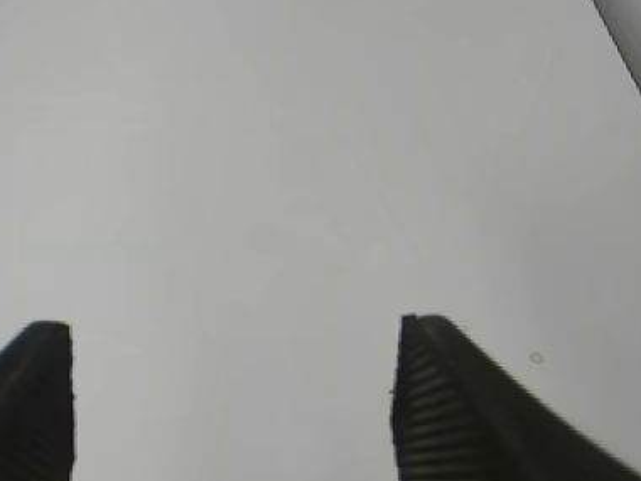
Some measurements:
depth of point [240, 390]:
14.9 in
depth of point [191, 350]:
15.2 in
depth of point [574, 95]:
20.4 in
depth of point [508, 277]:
17.1 in
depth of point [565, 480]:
3.2 in
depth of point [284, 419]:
14.7 in
